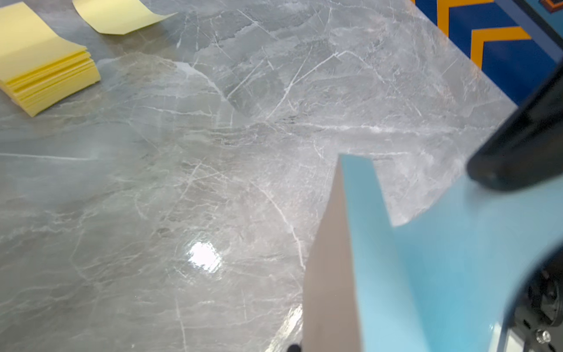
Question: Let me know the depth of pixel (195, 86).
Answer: 27.4 cm

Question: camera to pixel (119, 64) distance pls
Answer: 26.1 cm

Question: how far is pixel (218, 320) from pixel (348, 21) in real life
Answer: 36.2 cm

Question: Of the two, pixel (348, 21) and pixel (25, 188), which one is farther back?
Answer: pixel (348, 21)

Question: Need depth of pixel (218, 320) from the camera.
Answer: 19.9 cm

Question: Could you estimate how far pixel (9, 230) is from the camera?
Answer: 19.2 cm

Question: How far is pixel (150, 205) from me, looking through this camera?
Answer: 22.0 cm

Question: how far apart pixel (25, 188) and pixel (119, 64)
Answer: 11.2 cm

